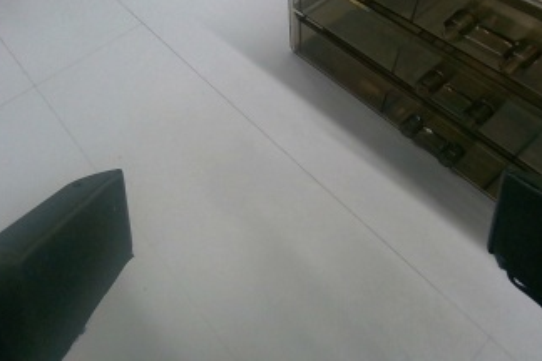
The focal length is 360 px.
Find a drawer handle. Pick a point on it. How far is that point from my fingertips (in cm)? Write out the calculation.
Where the fingertips would meet: pixel (303, 187), depth ≈ 11.2 cm
Drawer handle: pixel (519, 52), depth ≈ 12.9 cm
Ahead = object depth - fingertip depth = 12.9 - 11.2 = 1.7 cm
Right of the fingertips ≈ 7.9 cm
Down from the fingertips ≈ -4.7 cm
Total distance = √(ahead² + right² + down²) = √(1.7² + 7.9² + (-4.7)²) = 9.3 cm
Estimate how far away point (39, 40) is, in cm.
28.3
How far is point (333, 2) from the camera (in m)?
0.196
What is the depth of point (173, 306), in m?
0.179
